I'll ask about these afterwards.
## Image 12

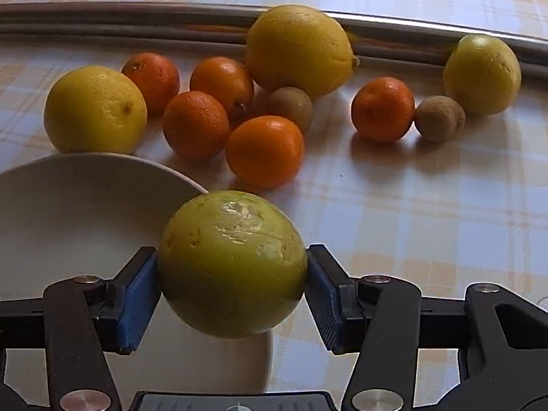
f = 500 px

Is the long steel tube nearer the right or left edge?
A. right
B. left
A
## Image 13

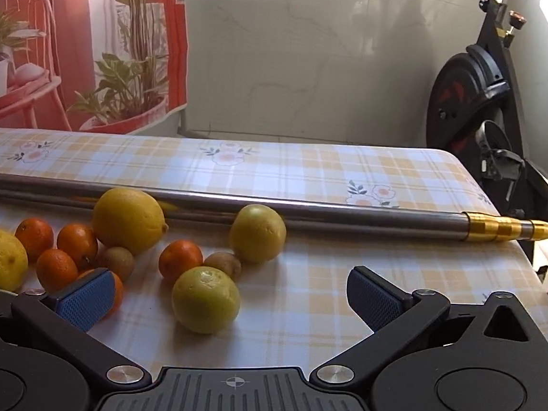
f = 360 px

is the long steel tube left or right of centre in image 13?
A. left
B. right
A
